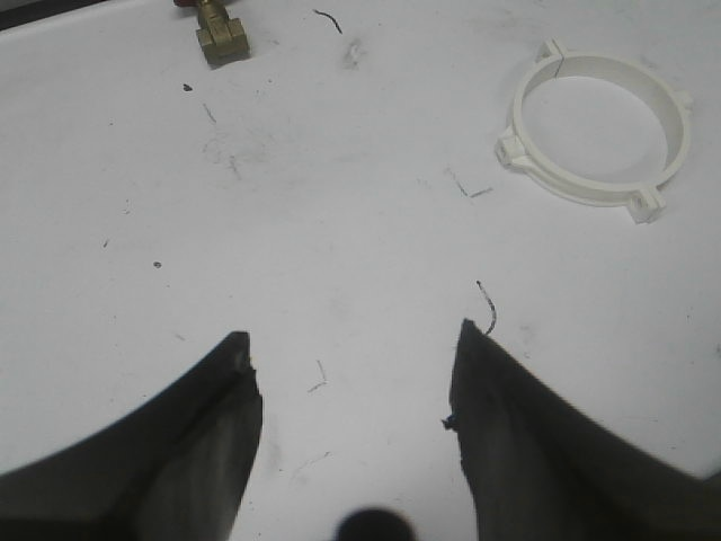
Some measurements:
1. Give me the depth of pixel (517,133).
37.8 cm, roughly.
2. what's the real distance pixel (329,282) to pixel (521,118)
It's about 17.3 cm.
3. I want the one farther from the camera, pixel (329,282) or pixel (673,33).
It would be pixel (673,33).
